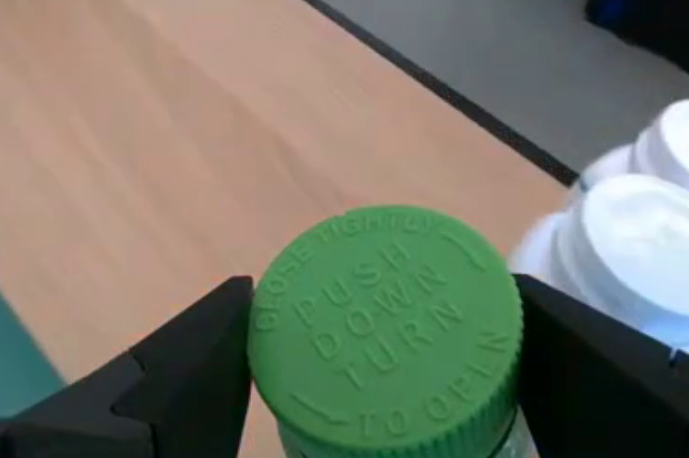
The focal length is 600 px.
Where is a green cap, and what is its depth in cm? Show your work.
Location: (384, 344)
Edge pixels: (249, 350), (518, 350)
Size in the image = 518 - 249 = 269 px
Actual size ≈ 3.8 cm
Depth = focal length × actual size / size in the image = 600 × 3.8 / 269 = 8.5 cm
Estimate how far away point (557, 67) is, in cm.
199.0
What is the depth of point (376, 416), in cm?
7.7
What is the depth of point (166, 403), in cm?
6.3
